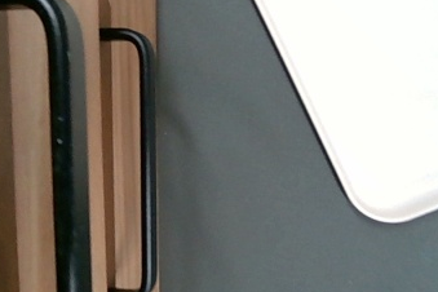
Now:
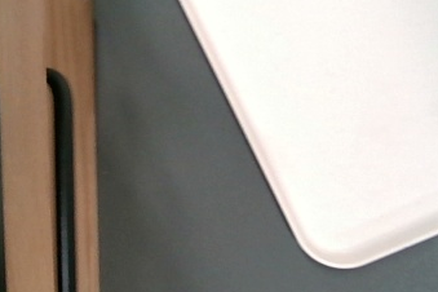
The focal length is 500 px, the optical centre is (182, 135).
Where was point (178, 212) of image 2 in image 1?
[235, 170]
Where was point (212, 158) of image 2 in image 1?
[268, 119]
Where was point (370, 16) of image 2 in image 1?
out of view
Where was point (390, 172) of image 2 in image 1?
[437, 133]
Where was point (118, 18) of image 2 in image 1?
out of view
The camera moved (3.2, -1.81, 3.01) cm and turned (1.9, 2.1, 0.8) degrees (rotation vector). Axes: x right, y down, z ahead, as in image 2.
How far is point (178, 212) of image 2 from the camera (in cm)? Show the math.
In image 1: (235, 170)
Lens distortion: small
Without the rotation = (235, 170) rotated by (-1.9, -2.1, -0.8) degrees = (217, 186)
Parallax in x = 217 - 178 = 39 px
Pixels from centre = 217 - 182 = 35 px
Depth = (focal length * move right - pixels from centre * move ahead) / parallax = (500 * 3.2 - 35 * 3.01) / 39 = (1600 - 105.35) / 39 = 1494.65 / 39 = 38.3 cm
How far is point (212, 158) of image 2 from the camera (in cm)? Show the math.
In image 1: (268, 119)
Lens distortion: small
Without the rotation = (268, 119) rotated by (-1.9, -2.1, -0.8) degrees = (249, 135)
Parallax in x = 249 - 212 = 37 px
Pixels from centre = 249 - 182 = 67 px
Depth = (focal length * move right - pixels from centre * move ahead) / parallax = (500 * 3.2 - 67 * 3.01) / 37 = (1600 - 201.67) / 37 = 1398.33 / 37 = 37.8 cm
